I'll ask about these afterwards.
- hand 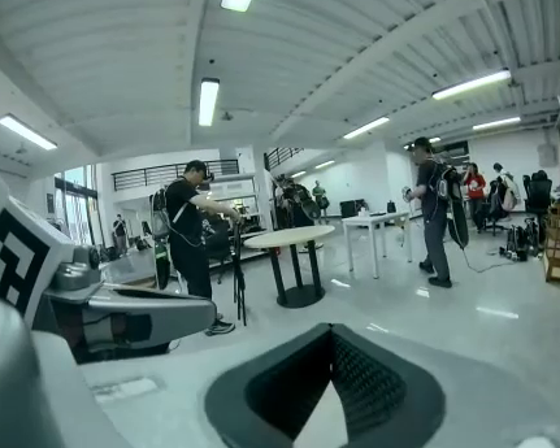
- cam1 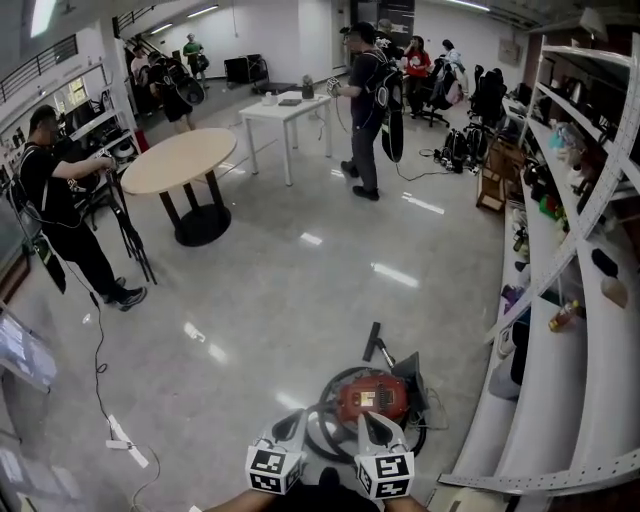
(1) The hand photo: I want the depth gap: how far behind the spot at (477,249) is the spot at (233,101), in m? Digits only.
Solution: 0.95
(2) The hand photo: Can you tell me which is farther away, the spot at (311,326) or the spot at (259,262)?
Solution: spot at (259,262)
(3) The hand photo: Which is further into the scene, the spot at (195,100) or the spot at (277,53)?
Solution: spot at (195,100)
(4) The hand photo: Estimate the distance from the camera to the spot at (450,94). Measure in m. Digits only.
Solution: 1.88
